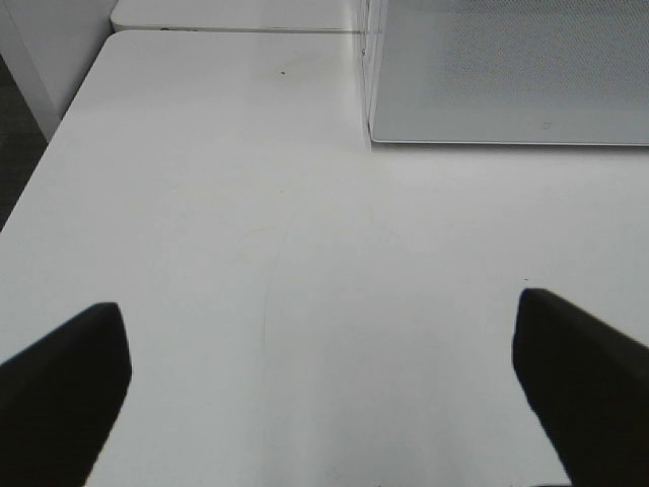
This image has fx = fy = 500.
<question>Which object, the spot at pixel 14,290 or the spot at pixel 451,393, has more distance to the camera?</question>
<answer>the spot at pixel 14,290</answer>
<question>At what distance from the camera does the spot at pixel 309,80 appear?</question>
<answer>~61 centimeters</answer>
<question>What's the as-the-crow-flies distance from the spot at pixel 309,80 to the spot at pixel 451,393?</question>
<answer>~41 centimeters</answer>
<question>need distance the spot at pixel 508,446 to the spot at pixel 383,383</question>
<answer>~9 centimeters</answer>
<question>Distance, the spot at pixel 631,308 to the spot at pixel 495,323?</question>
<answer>~11 centimeters</answer>
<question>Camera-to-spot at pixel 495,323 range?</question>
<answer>~39 centimeters</answer>
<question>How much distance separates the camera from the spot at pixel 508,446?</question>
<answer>~33 centimeters</answer>
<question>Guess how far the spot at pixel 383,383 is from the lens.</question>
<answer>~36 centimeters</answer>
